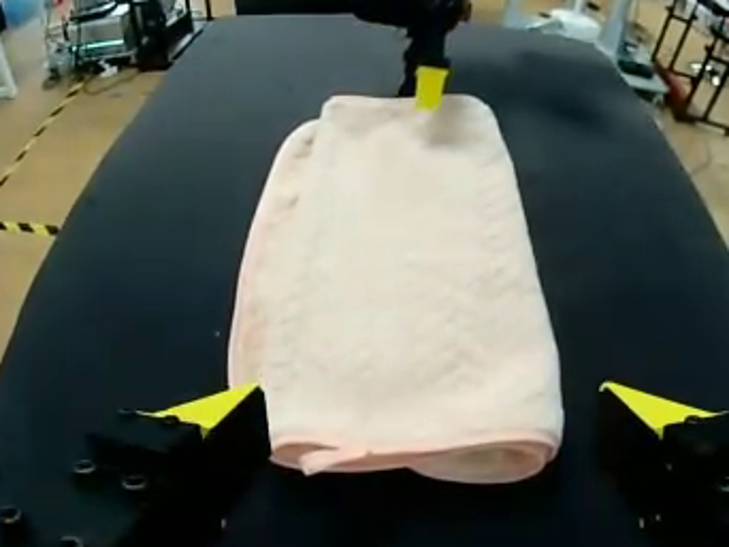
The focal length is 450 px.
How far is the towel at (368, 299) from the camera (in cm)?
31.0
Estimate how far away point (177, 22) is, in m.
1.97
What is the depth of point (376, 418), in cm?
22.5
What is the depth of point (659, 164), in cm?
48.6
